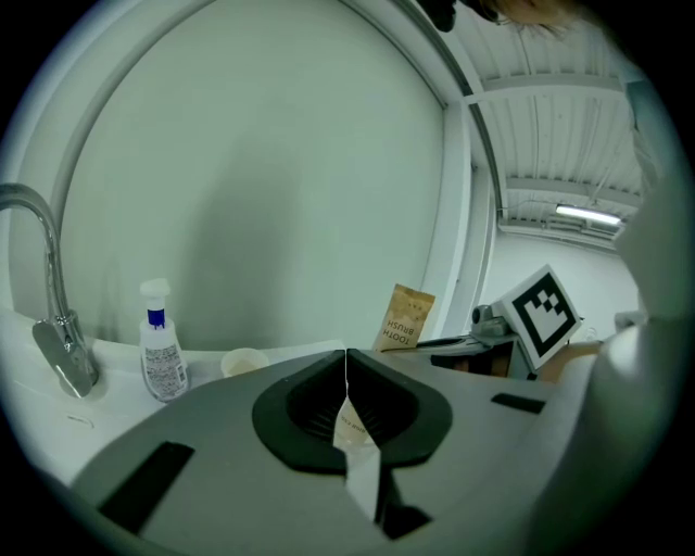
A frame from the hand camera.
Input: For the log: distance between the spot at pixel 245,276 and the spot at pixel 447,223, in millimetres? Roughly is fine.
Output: 1058
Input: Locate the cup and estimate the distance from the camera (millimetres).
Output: 245,364, 213 millimeters
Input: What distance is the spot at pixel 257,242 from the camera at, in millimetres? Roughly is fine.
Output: 370
